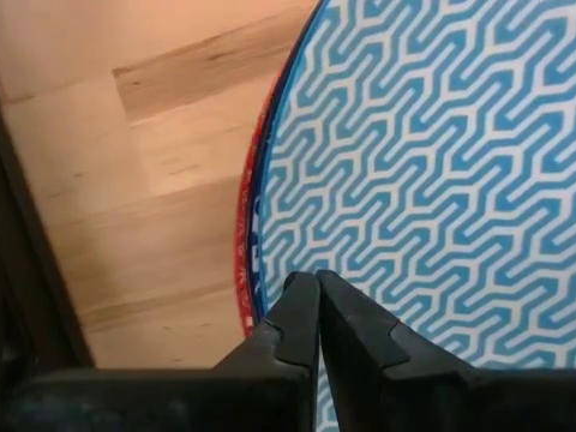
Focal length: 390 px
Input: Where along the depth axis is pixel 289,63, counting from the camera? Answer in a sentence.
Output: The depth of pixel 289,63 is 118 millimeters.
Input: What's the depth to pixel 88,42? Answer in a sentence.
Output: From the viewpoint of this photo, pixel 88,42 is 126 millimeters away.
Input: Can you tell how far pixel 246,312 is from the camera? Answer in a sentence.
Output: The photo places pixel 246,312 at a depth of 133 millimeters.
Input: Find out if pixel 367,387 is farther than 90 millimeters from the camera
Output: No
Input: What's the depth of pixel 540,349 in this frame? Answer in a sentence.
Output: The depth at pixel 540,349 is 121 millimeters.
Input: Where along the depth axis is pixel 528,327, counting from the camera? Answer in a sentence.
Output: Relative to the camera, pixel 528,327 sits at a depth of 121 millimeters.
